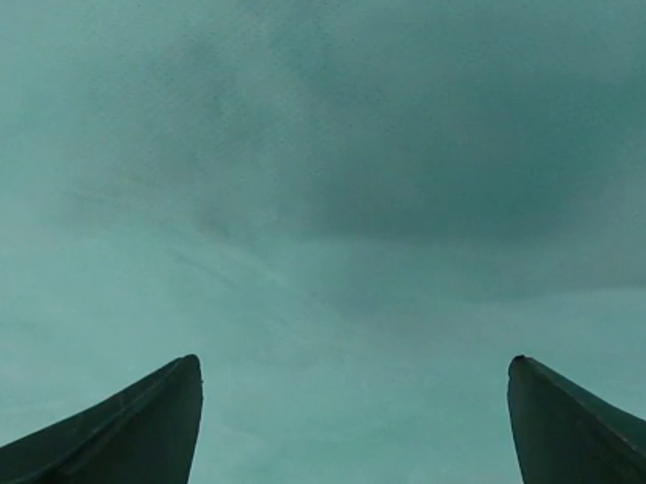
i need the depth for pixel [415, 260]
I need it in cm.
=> ~17.3 cm
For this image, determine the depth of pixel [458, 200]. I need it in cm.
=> ~16.0 cm
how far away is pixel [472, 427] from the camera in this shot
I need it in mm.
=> ~207 mm
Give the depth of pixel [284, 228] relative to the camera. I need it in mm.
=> ~175 mm
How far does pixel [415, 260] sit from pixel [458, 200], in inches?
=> ~0.9 in
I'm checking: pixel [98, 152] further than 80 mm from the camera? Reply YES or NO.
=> YES
